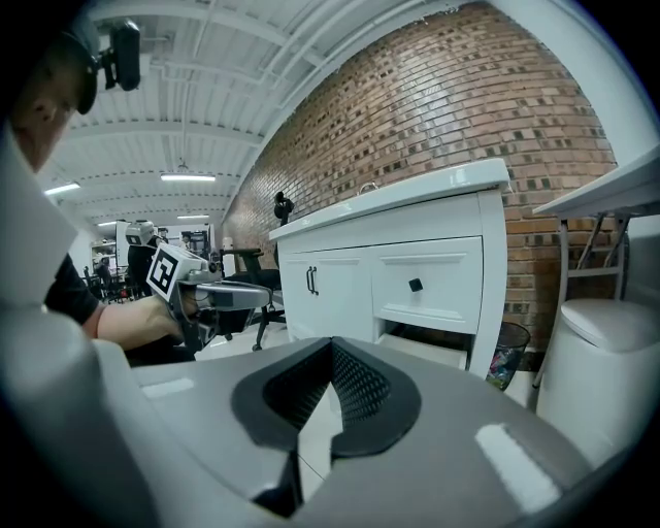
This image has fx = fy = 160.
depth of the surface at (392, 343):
45 centimeters.
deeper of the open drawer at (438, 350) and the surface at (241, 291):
The open drawer at (438, 350).
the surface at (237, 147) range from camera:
237 centimeters.
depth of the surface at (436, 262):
32 centimeters.
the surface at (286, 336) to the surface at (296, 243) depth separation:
38 centimeters.
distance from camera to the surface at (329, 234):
57 centimeters.
